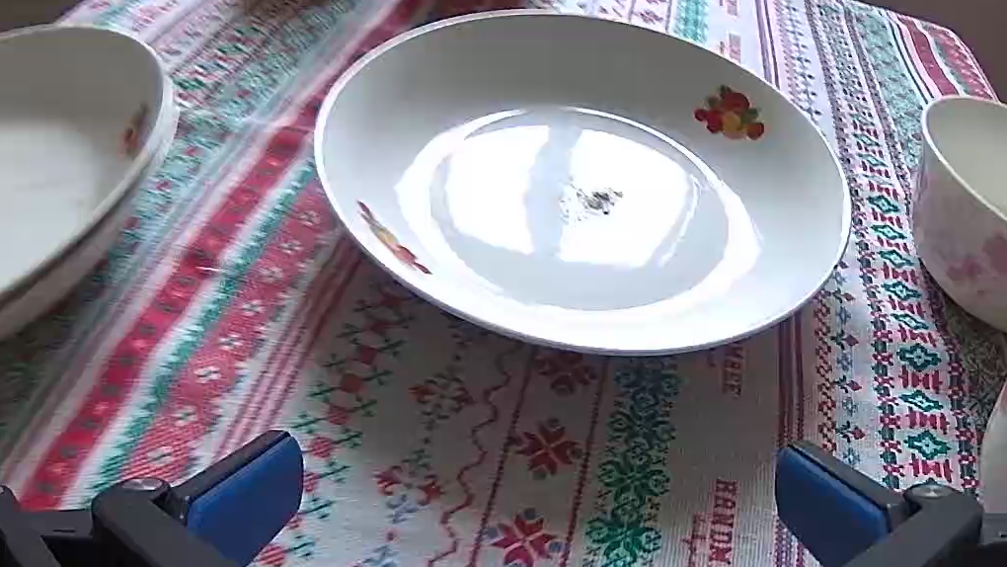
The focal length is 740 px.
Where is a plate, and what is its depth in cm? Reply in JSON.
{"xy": [591, 186], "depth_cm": 27.6}
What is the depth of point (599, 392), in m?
0.211
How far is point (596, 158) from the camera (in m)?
0.288
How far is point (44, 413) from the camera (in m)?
0.179
